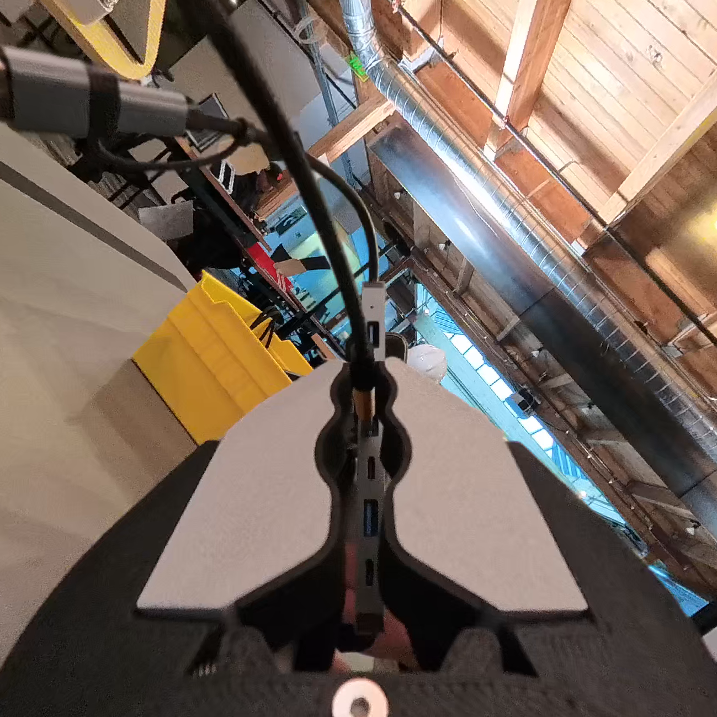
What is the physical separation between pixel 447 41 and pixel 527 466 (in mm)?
5499

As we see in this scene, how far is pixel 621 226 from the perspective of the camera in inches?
161.22

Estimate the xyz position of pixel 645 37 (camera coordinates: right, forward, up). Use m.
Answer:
(1.768, 2.944, 1.934)

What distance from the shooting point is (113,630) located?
0.057 m

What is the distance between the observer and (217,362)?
384 millimetres

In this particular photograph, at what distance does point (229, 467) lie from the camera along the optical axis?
85 mm

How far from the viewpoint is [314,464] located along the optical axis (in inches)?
3.40

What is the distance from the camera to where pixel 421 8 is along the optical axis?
423.6cm

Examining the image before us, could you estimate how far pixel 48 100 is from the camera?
4.01 inches

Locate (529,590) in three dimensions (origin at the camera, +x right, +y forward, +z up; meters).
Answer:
(0.025, 0.062, -0.035)

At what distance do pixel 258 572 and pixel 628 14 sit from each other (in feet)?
12.931

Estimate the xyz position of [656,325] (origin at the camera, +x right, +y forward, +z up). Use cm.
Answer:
(278.3, 418.4, 26.0)

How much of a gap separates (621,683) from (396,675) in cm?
2.8

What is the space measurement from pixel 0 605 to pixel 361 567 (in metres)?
0.134

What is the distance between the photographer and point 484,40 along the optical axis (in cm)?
418.5

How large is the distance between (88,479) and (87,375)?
107mm

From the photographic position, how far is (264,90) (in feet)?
0.278
